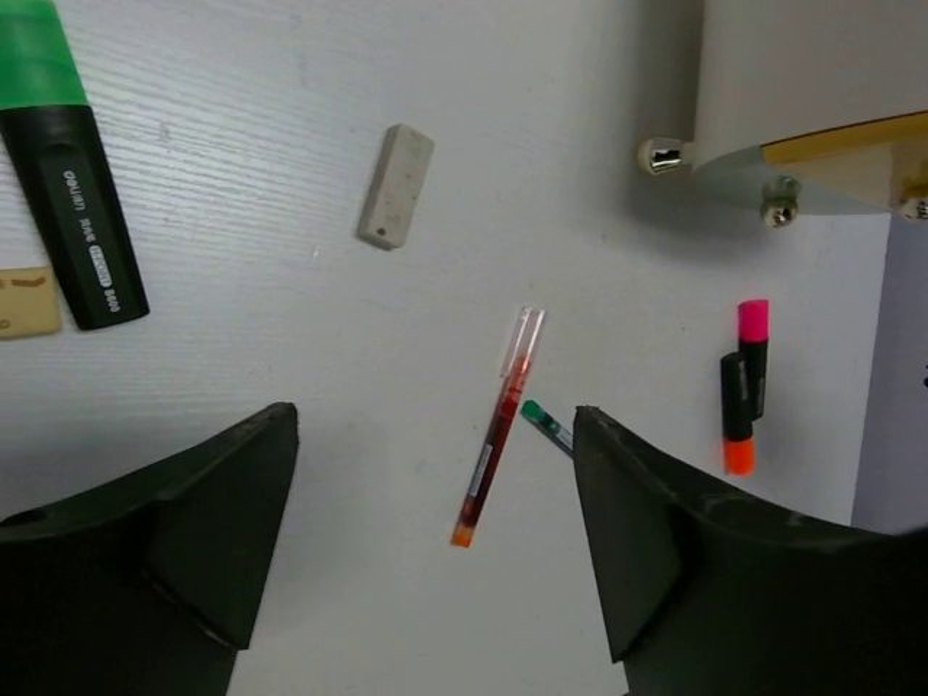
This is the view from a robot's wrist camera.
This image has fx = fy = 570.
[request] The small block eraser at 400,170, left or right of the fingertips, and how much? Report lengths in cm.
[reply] 2.0 left
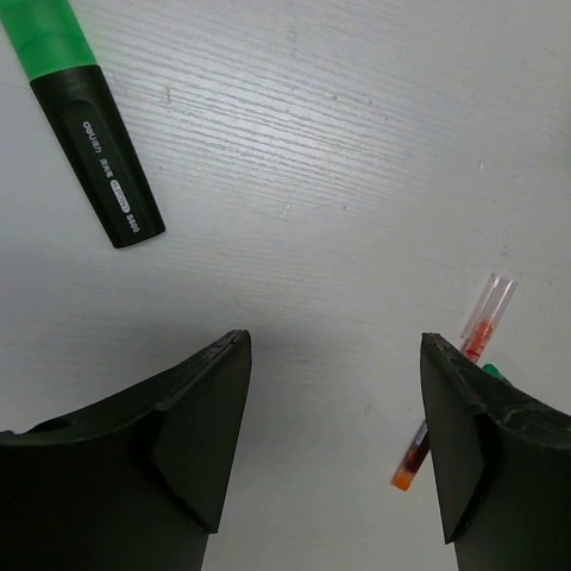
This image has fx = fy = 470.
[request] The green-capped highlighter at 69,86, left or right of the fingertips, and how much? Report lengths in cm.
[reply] 10.7 left
